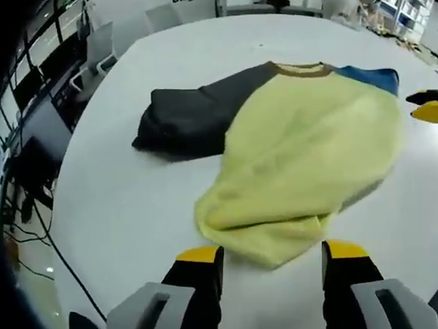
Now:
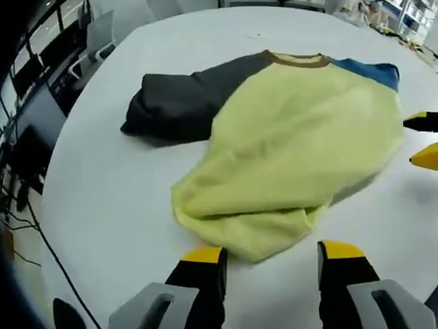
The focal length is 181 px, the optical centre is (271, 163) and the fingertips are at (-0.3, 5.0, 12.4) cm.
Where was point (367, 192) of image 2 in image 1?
[374, 196]
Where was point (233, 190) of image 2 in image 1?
[253, 202]
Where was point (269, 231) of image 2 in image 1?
[284, 239]
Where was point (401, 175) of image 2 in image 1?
[405, 178]
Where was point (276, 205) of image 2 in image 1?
[290, 213]
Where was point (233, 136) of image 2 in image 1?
[246, 150]
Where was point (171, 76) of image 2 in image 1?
[180, 91]
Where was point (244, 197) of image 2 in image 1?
[262, 208]
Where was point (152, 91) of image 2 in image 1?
[162, 106]
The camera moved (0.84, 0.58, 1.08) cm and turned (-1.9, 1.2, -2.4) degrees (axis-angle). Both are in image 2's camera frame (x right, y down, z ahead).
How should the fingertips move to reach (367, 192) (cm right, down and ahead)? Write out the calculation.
In image 1: (374, 196)
Lens distortion: too large to triangulate
Depth ≈ 16.7 cm
Right of the camera ≈ 9.9 cm
Down from the camera ≈ 3.0 cm
From the fingertips = (right, down, depth) - fingertips = (9.9, 3.0, 16.7) - (-0.3, 5.0, 12.4) = (10.2, -2.0, 4.3) cm
Between the fingers? no
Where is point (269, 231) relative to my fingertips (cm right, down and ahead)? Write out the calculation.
In image 1: (284, 239)
Lens distortion: too large to triangulate
Depth ≈ 13.1 cm
Right of the camera ≈ -0.2 cm
Down from the camera ≈ 5.2 cm
From the fingertips = (right, down, depth) - fingertips = (-0.2, 5.2, 13.1) - (-0.3, 5.0, 12.4) = (0.1, 0.2, 0.7) cm
Between the fingers? maybe
